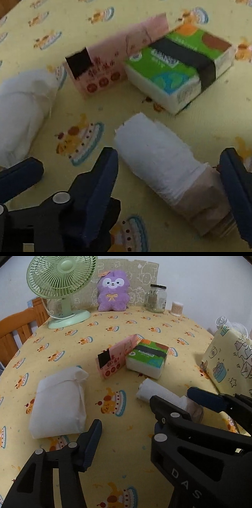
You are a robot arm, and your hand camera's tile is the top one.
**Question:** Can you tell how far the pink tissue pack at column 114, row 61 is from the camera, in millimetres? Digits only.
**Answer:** 178

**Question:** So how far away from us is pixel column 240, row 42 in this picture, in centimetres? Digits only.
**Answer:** 18.8

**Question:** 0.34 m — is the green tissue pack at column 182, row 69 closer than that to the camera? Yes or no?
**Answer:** Yes

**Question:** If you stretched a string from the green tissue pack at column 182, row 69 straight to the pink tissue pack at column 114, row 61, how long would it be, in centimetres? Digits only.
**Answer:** 5.6

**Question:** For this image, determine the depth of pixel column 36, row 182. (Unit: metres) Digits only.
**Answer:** 0.150

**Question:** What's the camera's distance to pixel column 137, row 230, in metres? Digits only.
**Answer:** 0.124

